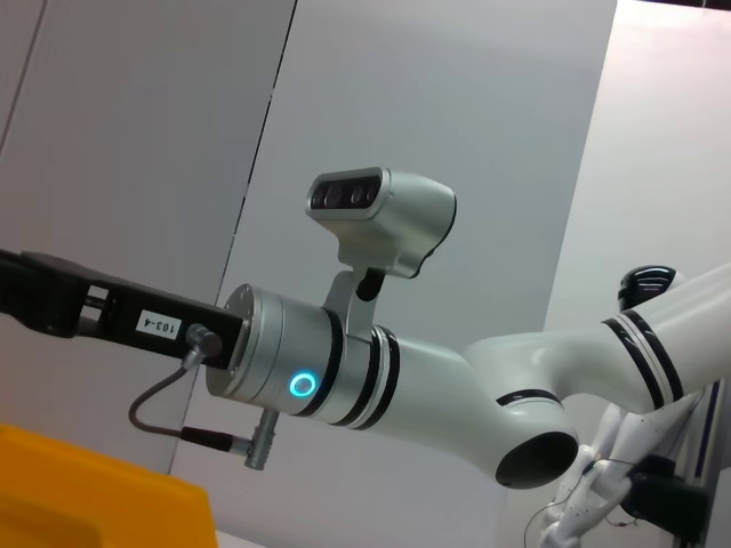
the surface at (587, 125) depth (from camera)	83.5 centimetres
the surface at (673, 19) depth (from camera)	248.8 centimetres
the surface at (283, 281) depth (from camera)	87.5 centimetres
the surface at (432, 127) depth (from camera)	86.8 centimetres
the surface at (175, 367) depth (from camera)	82.9 centimetres
